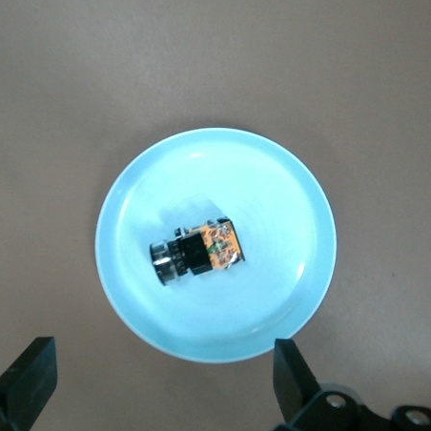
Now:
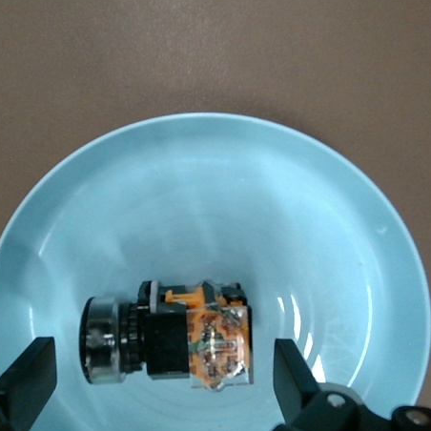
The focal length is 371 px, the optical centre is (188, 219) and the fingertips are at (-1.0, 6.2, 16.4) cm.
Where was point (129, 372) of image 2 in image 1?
[181, 274]
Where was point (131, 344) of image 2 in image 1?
[178, 258]
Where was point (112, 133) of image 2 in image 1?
[138, 158]
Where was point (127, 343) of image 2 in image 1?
[176, 258]
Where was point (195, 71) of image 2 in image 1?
[171, 113]
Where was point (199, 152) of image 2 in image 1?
[187, 152]
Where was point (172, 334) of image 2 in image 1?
[196, 245]
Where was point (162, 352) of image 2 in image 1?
[194, 255]
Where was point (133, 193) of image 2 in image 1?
[158, 184]
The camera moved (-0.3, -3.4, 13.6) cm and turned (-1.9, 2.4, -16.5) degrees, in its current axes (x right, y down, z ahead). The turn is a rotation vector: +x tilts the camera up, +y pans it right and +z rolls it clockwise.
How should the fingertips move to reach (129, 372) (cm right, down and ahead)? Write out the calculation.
In image 1: (181, 274)
Lens distortion: small
Without the rotation = (181, 274) rotated by (1.9, -2.4, 16.5) degrees = (152, 255)
Disparity in y = 255 - 372 = -117 px
Pixels from centre = 255 - 219 = 36 px
Depth = (focal length * move down - pixels from centre * move ahead) / disparity = (371 * (-3.4) - 36 * 13.6) / (-117) = (-1261.4 - 489.6) / (-117) = -1751 / (-117) = 15.0 cm
Right of the camera = (x - centre x) * depth / focal length = (129 - 188) * 15.0 / 371 = -2.4 cm
Down from the camera = (y - centre y) * depth / focal length = (372 - 219) * 15.0 / 371 = 6.2 cm
From the fingertips = (right, down, depth) - fingertips = (-2.4, 6.2, 15.0) - (-1.0, 6.2, 16.4) = (-1.4, 0.0, -1.4) cm
Between the fingers? yes
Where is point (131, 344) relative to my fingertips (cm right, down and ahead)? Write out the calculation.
In image 1: (178, 258)
Lens distortion: small
Without the rotation = (178, 258) rotated by (1.9, -2.4, 16.5) degrees = (154, 239)
Disparity in y = 239 - 344 = -105 px
Pixels from centre = 239 - 219 = 20 px
Depth = (focal length * move down - pixels from centre * move ahead) / disparity = (371 * (-3.4) - 20 * 13.6) / (-105) = (-1261.4 - 272) / (-105) = -1533.4 / (-105) = 14.6 cm
Right of the camera = (x - centre x) * depth / focal length = (131 - 188) * 14.6 / 371 = -2.2 cm
Down from the camera = (y - centre y) * depth / focal length = (344 - 219) * 14.6 / 371 = 4.9 cm
From the fingertips = (right, down, depth) - fingertips = (-2.2, 4.9, 14.6) - (-1.0, 6.2, 16.4) = (-1.2, -1.3, -1.8) cm
Between the fingers? maybe
